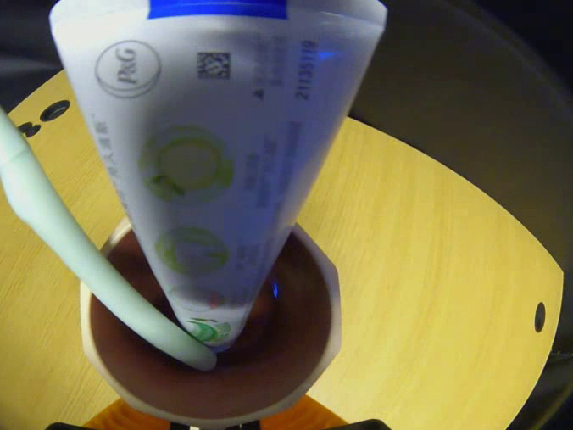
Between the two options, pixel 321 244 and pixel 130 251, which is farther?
pixel 321 244

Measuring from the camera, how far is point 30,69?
11.18 inches

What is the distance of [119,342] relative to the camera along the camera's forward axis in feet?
0.249

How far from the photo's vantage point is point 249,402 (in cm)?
7.4

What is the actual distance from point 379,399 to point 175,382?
7.97 inches

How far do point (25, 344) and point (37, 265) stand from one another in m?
0.095

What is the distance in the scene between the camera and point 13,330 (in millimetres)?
139

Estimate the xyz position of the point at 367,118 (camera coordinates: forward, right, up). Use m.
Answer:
(0.333, 0.114, 0.144)

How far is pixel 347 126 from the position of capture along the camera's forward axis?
1.072 feet

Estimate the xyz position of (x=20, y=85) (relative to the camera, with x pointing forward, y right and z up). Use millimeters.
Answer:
(294, -495, 341)

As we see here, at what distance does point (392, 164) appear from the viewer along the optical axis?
31.0 centimetres

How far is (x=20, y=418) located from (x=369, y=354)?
35.6cm

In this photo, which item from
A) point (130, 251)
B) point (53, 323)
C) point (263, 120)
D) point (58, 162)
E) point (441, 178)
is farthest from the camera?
point (441, 178)

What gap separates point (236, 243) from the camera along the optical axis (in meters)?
0.063

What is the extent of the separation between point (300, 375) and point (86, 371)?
0.199 m

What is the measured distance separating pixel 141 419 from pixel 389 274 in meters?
0.234

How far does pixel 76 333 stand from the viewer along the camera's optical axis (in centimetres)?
16.0

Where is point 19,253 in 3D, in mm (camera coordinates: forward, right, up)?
(177, -267, -37)

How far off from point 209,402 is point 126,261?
6.9cm

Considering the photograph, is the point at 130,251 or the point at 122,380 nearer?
the point at 122,380

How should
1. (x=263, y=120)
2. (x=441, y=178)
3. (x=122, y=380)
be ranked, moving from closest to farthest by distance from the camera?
(x=263, y=120)
(x=122, y=380)
(x=441, y=178)

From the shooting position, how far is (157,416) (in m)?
0.062

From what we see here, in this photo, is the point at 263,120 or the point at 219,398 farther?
the point at 219,398
